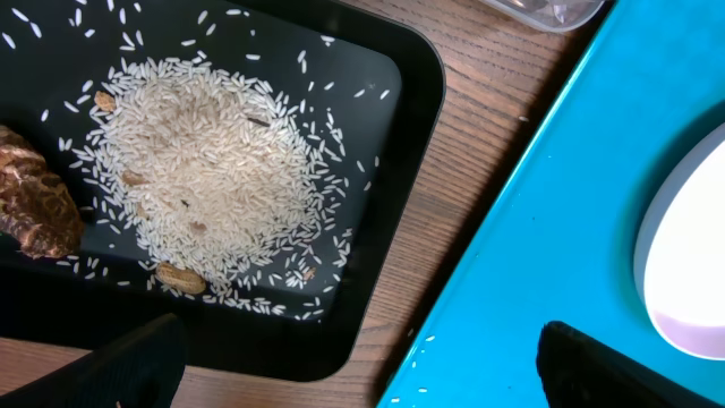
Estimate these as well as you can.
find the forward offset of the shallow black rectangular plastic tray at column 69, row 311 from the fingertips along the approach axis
82 mm

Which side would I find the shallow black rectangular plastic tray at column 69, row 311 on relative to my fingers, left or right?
left

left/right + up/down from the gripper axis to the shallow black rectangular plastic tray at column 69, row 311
160 mm to the left, then 68 mm down

